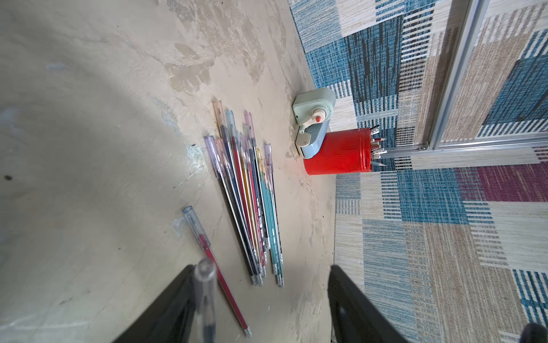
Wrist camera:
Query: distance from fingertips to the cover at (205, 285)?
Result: Approx. 2.9 centimetres
